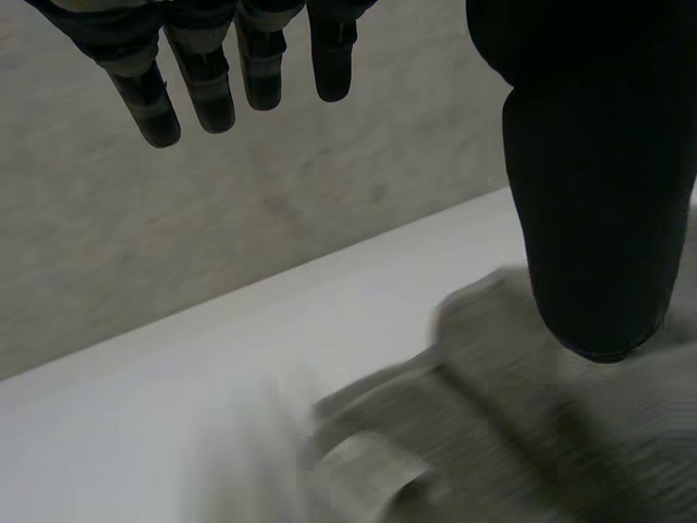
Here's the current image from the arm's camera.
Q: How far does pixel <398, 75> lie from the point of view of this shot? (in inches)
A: That's 30in.
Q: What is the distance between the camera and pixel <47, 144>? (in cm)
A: Roughly 55cm from the viewpoint.
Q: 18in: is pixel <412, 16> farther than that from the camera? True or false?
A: True.
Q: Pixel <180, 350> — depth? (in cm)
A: It's 49cm away.
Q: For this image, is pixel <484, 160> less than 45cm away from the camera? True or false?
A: False.
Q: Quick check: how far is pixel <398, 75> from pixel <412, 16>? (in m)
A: roughly 0.11m
